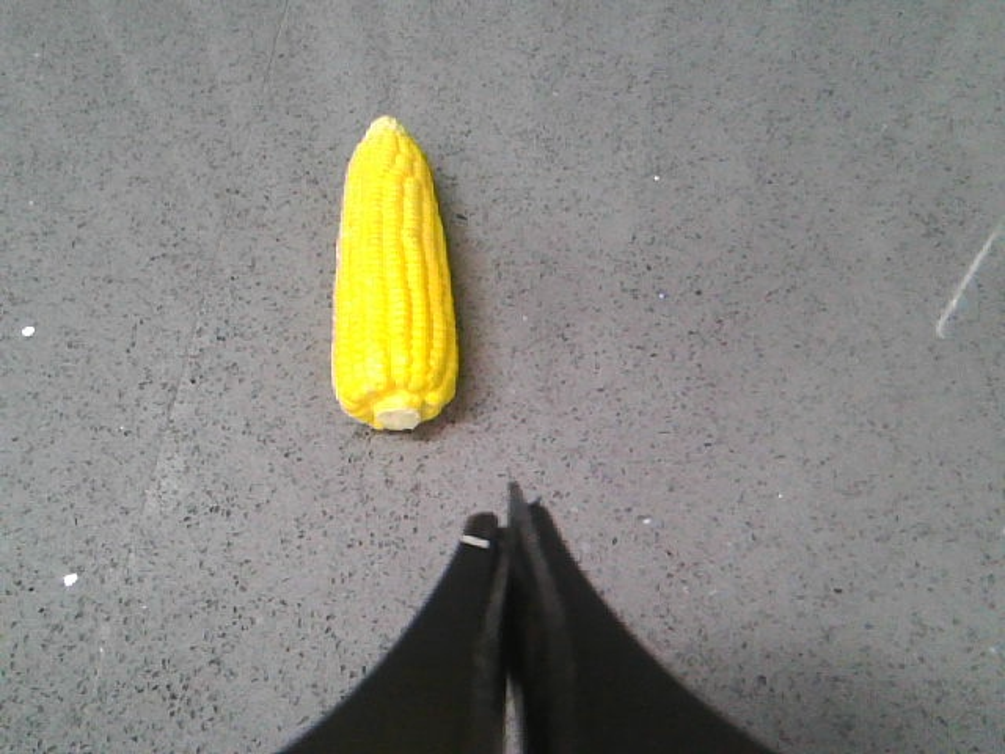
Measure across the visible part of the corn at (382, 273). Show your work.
Real size ≈ 4.8 cm
Opposite edges: (336, 273), (448, 273)
Size in pixels = 448 − 336 = 112 px
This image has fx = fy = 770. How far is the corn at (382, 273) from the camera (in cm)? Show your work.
Distance from the camera = focal length × real size ÷ size in pixels = 770 × 4.8 ÷ 112 = 33.0 cm
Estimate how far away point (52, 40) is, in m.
0.51
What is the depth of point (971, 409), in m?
0.32
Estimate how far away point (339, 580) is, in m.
0.29
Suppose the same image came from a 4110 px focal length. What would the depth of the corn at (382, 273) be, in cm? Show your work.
Distance from the camera = focal length × real size ÷ size in pixels = 4110 × 4.8 ÷ 112 = 176.1 cm
